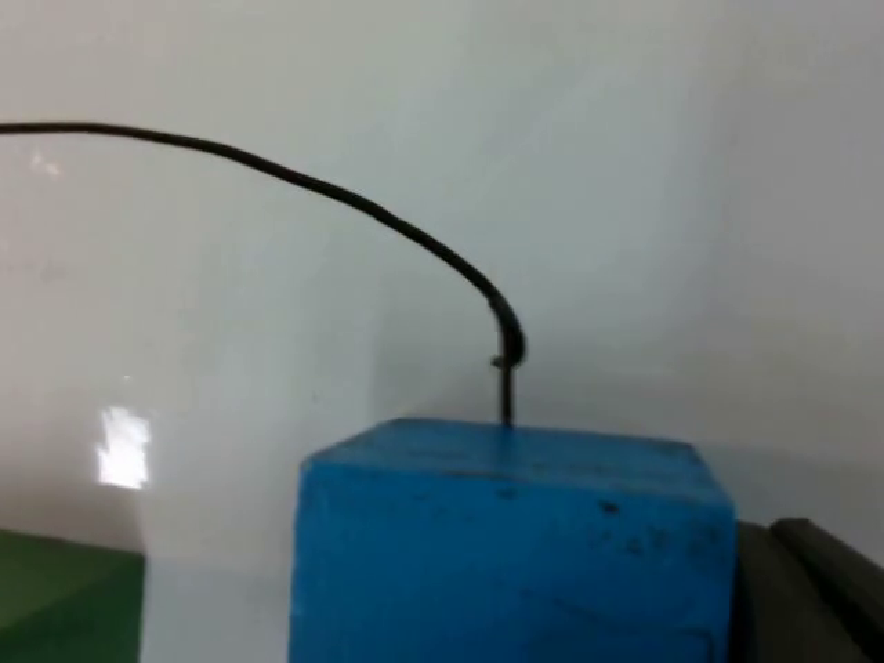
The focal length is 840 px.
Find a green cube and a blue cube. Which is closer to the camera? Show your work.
Green cube: at (72, 597), depth ~ 14.0 cm
Blue cube: at (459, 542), depth ~ 9.7 cm
Comparison: 9.7 < 14.0
Closer: blue cube
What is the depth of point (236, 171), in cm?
15.3
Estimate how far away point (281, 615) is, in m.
0.152
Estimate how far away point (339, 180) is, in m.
0.149
